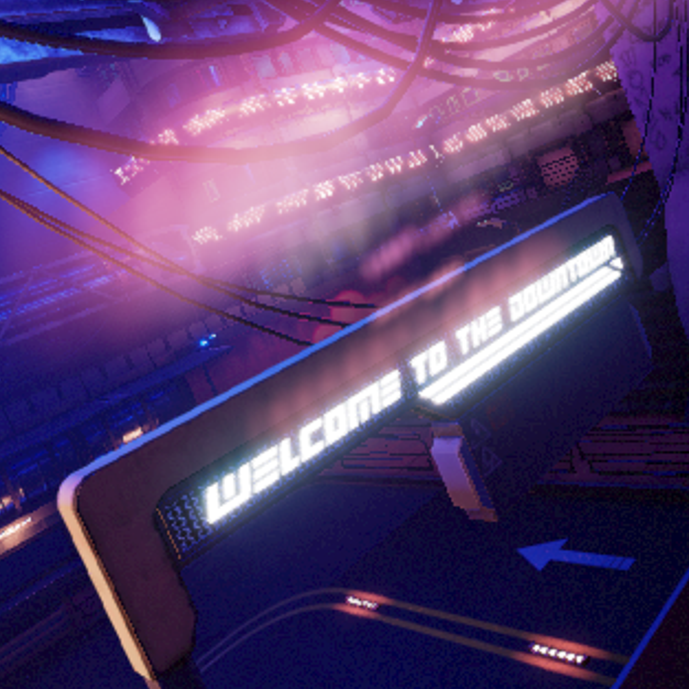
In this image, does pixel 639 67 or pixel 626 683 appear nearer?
pixel 626 683

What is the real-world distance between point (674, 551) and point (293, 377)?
1202cm

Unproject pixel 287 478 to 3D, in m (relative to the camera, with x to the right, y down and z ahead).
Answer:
(-0.30, 0.73, 4.16)

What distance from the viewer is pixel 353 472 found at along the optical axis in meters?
25.2

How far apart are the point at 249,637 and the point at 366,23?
48.4 ft

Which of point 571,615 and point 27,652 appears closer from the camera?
point 571,615

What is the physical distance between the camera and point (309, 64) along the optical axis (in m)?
35.0

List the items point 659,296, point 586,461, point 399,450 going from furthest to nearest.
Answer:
point 399,450 → point 659,296 → point 586,461

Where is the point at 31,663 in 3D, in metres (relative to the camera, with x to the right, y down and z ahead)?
(-8.46, 8.65, 21.73)

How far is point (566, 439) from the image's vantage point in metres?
5.52

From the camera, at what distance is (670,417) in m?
18.4

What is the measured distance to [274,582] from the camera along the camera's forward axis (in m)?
20.2

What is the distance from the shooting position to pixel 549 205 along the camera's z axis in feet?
95.6

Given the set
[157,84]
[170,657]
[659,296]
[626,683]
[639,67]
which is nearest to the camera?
[170,657]

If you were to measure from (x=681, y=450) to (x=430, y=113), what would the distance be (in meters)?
23.5

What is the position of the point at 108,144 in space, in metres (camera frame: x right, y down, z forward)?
(-1.62, -1.43, 5.01)

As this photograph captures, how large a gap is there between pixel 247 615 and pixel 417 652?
6.13m

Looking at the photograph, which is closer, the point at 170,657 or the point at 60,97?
the point at 170,657

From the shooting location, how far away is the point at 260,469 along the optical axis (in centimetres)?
407

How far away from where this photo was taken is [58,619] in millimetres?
22370

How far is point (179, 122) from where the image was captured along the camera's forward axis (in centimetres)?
3164

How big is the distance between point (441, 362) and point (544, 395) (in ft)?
3.46

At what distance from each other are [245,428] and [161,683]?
1.24 metres
